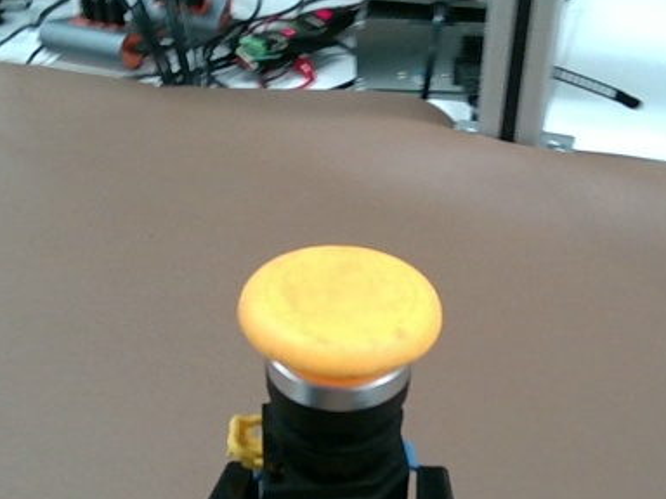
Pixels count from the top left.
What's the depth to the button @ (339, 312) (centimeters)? 11.9 cm
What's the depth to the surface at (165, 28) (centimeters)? 58.5 cm
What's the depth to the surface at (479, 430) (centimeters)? 25.6 cm
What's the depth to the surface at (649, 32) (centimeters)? 64.9 cm
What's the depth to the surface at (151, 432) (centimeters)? 26.4 cm
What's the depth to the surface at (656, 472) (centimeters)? 23.7 cm
